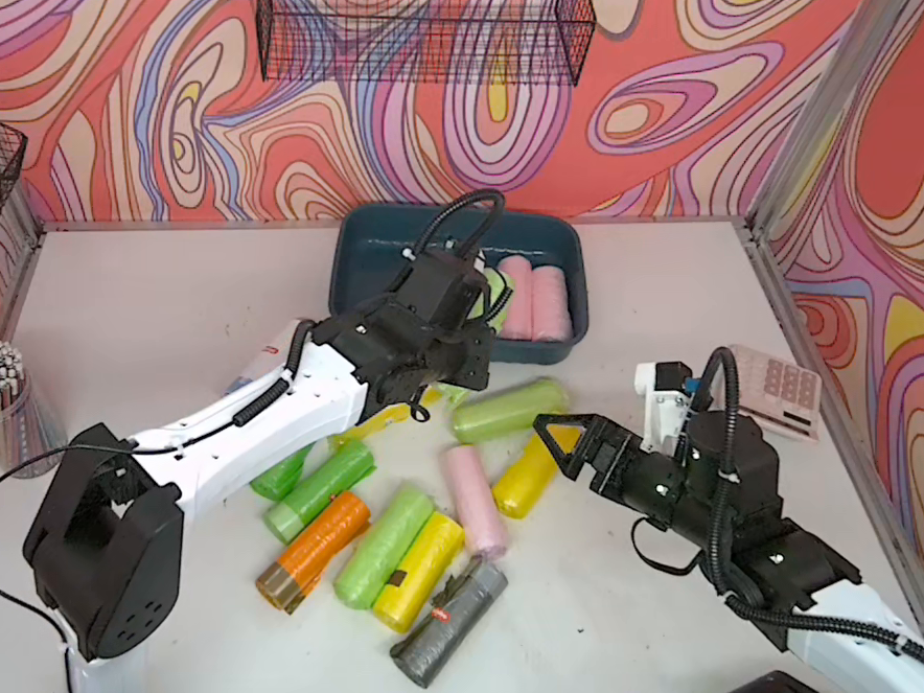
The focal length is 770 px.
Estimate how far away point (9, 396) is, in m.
0.84
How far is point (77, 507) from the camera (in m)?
0.48
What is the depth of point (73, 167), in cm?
117.0
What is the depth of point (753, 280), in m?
1.17
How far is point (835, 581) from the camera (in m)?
0.57
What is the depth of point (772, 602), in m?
0.57
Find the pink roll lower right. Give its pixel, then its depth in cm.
(550, 315), 106.6 cm
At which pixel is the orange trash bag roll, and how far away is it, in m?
(344, 520), 0.877 m
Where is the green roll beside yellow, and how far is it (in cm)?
(397, 526), 86.8 cm
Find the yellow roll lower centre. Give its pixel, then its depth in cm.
(402, 605), 82.2 cm
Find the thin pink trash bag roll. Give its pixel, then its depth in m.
(470, 482), 0.905 m
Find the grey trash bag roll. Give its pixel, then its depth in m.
(434, 644), 0.794 m
